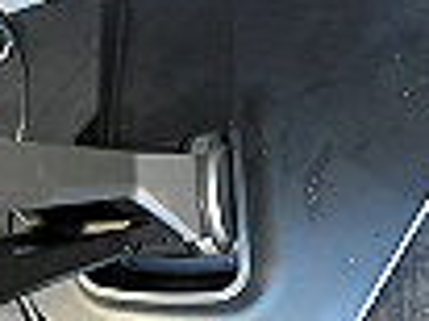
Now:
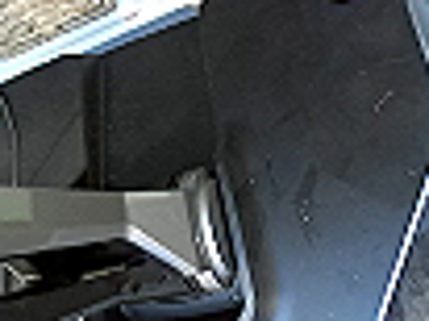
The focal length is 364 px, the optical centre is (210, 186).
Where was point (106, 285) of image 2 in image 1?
[107, 244]
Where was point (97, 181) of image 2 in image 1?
[107, 129]
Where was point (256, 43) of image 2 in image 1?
[290, 4]
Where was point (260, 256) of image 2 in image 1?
[260, 228]
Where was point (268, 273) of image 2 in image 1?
[267, 244]
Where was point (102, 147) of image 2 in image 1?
[115, 94]
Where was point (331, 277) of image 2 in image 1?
[328, 257]
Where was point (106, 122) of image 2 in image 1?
[122, 68]
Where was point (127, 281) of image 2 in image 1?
[127, 242]
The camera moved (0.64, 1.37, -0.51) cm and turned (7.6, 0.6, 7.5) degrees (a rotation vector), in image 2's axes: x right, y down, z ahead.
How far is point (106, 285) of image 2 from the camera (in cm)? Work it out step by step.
Match in image 1: (107, 244)
Lens distortion: small
Without the rotation = (107, 244) rotated by (-7.6, -0.6, -7.5) degrees = (111, 309)
Shift in y = 309 − 285 = 24 px
Pixels from centre = 309 − 186 = 123 px
Depth = (focal length × move down − pixels from centre × move ahead) ÷ shift = (364 × 1.37 − 123 × (-0.51)) ÷ 24 = (498.68 − (-62.73)) ÷ 24 = 561.41 ÷ 24 = 23.4 cm
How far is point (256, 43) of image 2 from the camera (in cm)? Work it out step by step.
Match in image 1: (290, 4)
Lens distortion: small
Without the rotation = (290, 4) rotated by (-7.6, -0.6, -7.5) degrees = (262, 53)
Shift in y = 53 − 43 = 10 px
Pixels from centre = 53 − 186 = -133 px
Depth = (focal length × move down − pixels from centre × move ahead) ÷ shift = (364 × 1.37 − (-133) × (-0.51)) ÷ 10 = (498.68 − 67.83) ÷ 10 = 430.85 ÷ 10 = 43.1 cm
